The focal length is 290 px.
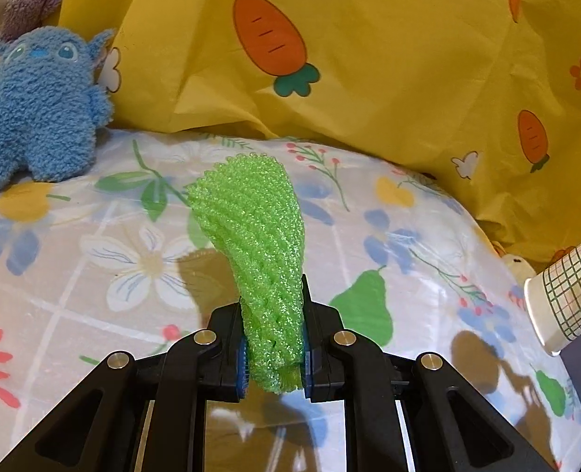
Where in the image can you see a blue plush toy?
[34, 114]

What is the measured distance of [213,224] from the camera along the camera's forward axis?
118mm

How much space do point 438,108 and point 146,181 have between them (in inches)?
14.83

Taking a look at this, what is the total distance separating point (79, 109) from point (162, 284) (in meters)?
0.203

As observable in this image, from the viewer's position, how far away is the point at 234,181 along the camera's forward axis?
0.137 meters

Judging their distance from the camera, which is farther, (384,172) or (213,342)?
(384,172)

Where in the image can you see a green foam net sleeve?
(258,254)

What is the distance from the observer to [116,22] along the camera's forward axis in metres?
0.224

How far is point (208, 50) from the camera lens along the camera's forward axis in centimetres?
27.4

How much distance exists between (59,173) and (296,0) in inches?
13.69

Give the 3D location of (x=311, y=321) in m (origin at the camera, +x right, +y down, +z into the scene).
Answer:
(0.007, 0.028, 0.089)

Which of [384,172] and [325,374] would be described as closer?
[325,374]

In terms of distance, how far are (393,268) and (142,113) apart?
32.4 centimetres

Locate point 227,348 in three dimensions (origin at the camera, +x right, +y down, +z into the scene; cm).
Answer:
(-1.8, 3.3, 7.8)

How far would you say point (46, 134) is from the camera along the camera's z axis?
182 millimetres

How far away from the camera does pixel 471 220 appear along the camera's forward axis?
407 millimetres

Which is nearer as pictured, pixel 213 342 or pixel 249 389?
pixel 213 342

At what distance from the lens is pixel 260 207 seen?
4.84 inches

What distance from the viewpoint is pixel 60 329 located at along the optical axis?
0.127 metres
